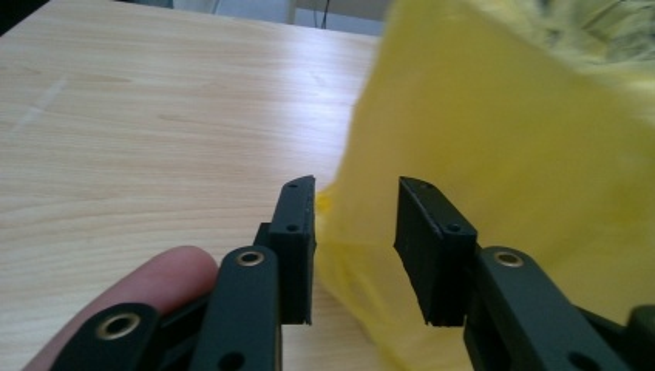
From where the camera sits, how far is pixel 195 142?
10.30 inches

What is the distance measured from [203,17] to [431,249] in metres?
0.462

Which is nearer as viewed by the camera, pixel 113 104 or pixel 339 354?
pixel 339 354

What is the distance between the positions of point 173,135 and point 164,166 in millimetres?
37

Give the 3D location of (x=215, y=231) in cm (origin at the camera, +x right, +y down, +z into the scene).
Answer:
(-7.0, 2.8, 20.9)

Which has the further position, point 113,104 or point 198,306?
point 113,104

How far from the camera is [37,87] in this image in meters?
0.275

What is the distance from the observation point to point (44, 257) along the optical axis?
0.178 m

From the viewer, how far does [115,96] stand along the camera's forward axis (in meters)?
0.285

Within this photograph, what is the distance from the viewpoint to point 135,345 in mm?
50

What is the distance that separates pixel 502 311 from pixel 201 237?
0.181 metres

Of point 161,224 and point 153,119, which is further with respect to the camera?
point 153,119

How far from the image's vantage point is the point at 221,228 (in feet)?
0.693

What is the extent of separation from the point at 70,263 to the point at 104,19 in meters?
0.329

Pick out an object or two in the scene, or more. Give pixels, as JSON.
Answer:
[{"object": "bag", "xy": [502, 170]}]

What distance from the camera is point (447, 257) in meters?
0.076

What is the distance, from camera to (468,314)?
0.246 ft

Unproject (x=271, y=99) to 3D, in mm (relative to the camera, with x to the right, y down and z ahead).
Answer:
(-55, -83, 325)
